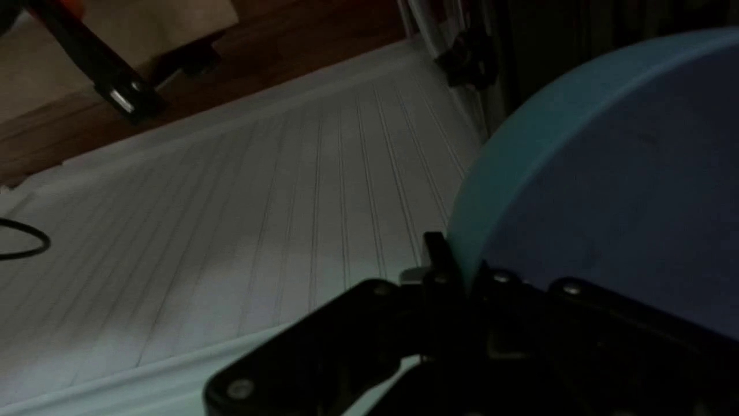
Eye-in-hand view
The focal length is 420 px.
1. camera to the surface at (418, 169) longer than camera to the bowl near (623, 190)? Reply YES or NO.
YES
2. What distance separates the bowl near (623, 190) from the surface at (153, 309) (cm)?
About 60 centimeters.
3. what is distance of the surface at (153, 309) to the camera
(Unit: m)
Around 0.59 meters.
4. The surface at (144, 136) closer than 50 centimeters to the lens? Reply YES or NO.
NO
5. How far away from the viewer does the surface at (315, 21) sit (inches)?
Estimated at 46 inches.
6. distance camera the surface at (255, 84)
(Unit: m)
Approximately 1.25 meters.
